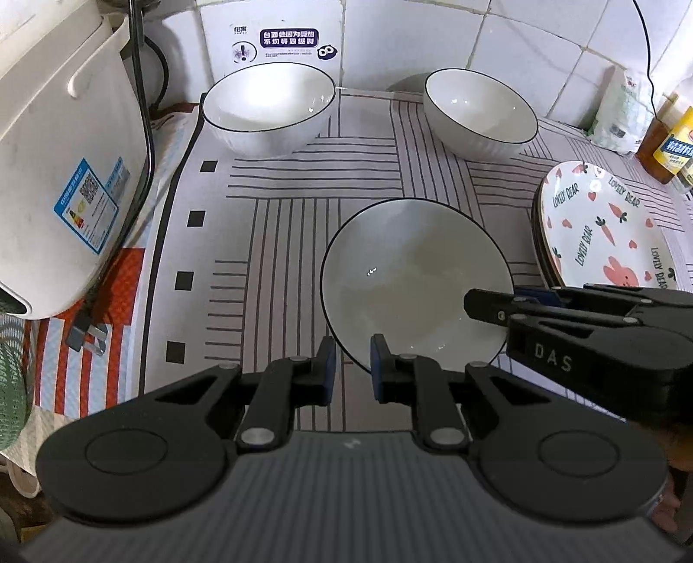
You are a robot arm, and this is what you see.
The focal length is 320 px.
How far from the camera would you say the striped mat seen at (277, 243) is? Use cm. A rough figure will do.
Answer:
25 cm
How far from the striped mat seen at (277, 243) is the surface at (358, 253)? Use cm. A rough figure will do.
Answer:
8 cm
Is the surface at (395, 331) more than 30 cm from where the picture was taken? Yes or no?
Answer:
no
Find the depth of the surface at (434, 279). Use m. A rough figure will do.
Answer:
0.20 m
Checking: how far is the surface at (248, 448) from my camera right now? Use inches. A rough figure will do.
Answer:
2 in
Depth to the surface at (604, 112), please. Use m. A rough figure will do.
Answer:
0.31 m
